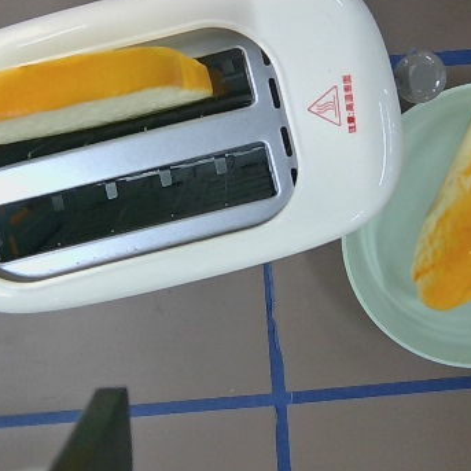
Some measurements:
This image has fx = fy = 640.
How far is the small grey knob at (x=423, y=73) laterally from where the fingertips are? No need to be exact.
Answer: To line the gripper up with the small grey knob at (x=423, y=73), it needs to move 6 centimeters to the right.
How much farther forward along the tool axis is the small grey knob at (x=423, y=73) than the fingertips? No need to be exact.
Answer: The fingertips would draw even with the small grey knob at (x=423, y=73) after a forward move of 15 centimeters.
